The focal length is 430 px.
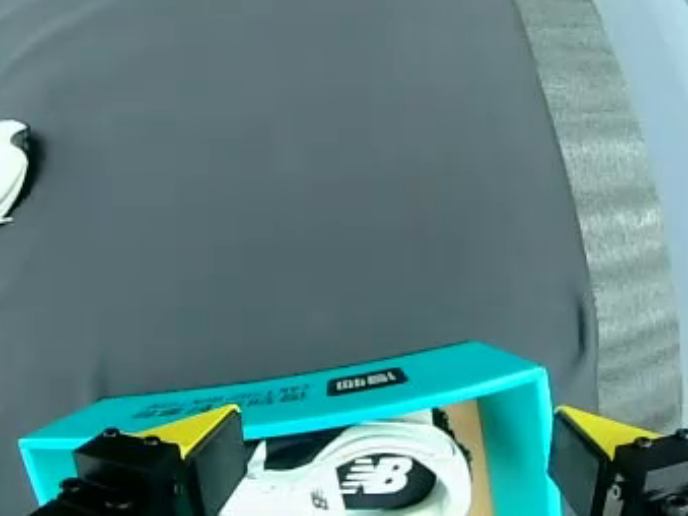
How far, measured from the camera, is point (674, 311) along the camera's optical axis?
14.95 inches

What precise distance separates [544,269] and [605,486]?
0.340 meters

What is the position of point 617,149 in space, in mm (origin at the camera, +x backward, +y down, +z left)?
(-391, -121, -298)

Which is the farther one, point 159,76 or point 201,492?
point 159,76

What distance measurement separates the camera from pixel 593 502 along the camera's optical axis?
0.073 meters

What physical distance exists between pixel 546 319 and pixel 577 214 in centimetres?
11.2

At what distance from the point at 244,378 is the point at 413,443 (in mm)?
164

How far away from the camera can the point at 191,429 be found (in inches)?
3.71

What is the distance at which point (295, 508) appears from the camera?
27.2 centimetres

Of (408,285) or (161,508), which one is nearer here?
(161,508)

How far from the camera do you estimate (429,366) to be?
0.304 m

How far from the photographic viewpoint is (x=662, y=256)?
38.4cm

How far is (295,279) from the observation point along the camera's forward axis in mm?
374

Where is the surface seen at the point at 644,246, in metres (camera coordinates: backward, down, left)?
(-0.383, -0.011, -0.324)

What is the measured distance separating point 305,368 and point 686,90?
0.790m

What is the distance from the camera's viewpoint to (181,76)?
388 mm

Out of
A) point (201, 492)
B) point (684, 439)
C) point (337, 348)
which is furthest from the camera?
point (337, 348)

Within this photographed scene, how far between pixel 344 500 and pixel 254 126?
33.4 cm

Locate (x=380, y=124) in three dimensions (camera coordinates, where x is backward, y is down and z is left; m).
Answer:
(-0.386, -0.124, -0.032)

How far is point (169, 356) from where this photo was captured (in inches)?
14.45

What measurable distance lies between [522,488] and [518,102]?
36.1 cm

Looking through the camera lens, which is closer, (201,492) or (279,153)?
(201,492)

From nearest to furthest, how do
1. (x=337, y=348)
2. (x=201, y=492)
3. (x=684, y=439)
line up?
(x=684, y=439)
(x=201, y=492)
(x=337, y=348)
